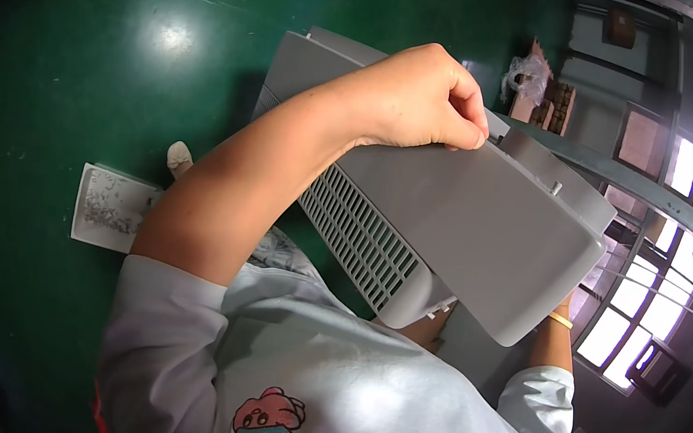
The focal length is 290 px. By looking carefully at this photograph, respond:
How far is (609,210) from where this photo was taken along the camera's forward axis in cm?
16.0

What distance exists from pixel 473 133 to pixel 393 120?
6.6cm

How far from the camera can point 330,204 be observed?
1.165 feet

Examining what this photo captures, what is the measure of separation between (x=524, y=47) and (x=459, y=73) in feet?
9.33

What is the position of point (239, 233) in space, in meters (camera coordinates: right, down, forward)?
(-0.067, 0.011, 0.173)

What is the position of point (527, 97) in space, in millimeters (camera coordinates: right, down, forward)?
(1618, -1092, 2101)

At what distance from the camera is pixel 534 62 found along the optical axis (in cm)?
182.1

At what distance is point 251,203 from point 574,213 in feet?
0.75

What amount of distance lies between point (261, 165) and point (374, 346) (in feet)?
0.66

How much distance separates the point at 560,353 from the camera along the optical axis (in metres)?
0.33

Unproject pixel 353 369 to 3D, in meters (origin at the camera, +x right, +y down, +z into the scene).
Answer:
(0.004, 0.122, 0.210)

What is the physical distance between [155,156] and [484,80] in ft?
7.75

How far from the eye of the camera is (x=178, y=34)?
0.73 metres

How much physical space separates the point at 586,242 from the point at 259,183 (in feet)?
0.71

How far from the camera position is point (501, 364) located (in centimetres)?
190.1

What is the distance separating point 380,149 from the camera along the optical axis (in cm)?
28.6

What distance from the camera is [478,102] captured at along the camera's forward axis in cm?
18.9

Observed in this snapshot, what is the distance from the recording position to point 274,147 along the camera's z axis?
0.15m
